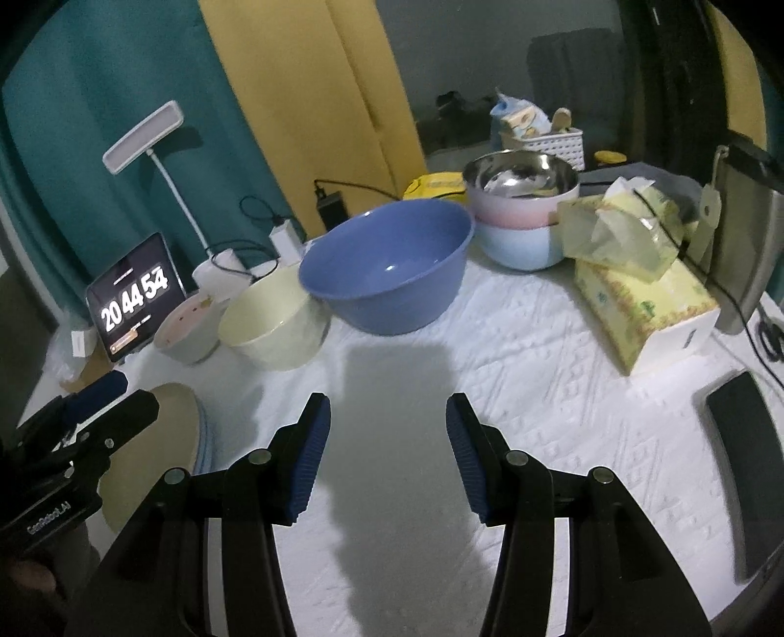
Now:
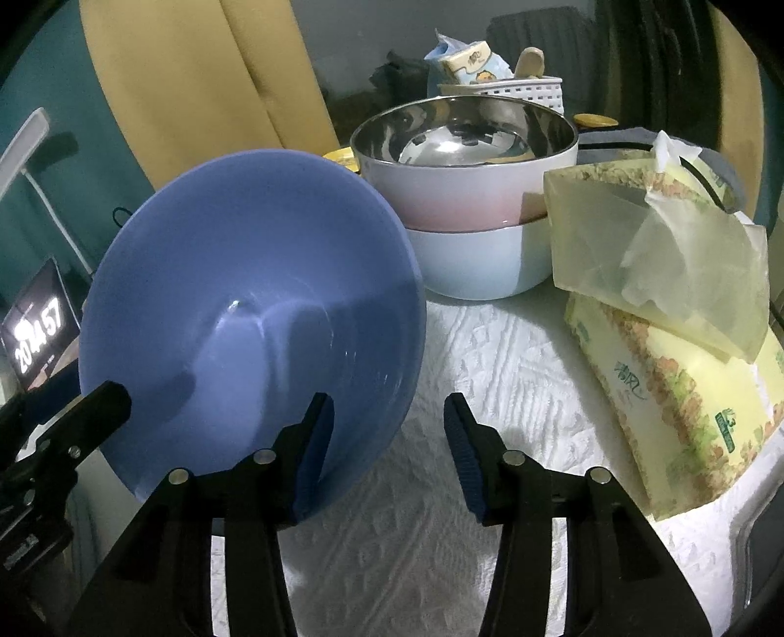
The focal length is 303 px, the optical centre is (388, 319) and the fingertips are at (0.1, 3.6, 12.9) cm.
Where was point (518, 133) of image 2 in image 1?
[550, 176]
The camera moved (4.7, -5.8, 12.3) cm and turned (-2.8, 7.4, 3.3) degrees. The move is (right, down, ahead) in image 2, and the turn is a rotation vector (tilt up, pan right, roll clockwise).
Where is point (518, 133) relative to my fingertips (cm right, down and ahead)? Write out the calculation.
Same point in image 1: (550, 176)
Lens distortion: too large to triangulate
Depth by eye ≈ 13.5 cm
Right of the camera ≈ 7.3 cm
Down from the camera ≈ -10.5 cm
Offset = (right, down, depth) - fingertips = (7.3, -10.5, 13.5) - (0.1, 3.6, 12.9) = (7.2, -14.1, 0.6) cm
Between the fingers? no
